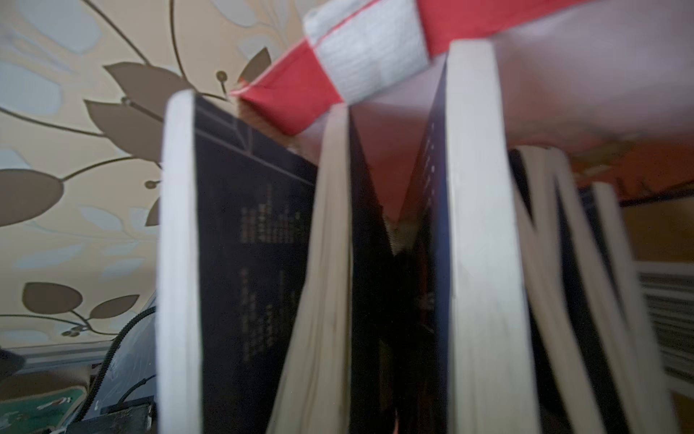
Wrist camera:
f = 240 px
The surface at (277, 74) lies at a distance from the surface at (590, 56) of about 13 cm.
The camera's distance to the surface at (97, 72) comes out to 35 cm.
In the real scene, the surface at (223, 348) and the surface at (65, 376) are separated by 92 cm, point to point.
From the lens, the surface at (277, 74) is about 10 cm away.
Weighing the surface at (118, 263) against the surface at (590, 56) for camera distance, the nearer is the surface at (590, 56).
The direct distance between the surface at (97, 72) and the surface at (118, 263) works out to 36 cm.
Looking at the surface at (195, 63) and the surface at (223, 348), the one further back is the surface at (195, 63).
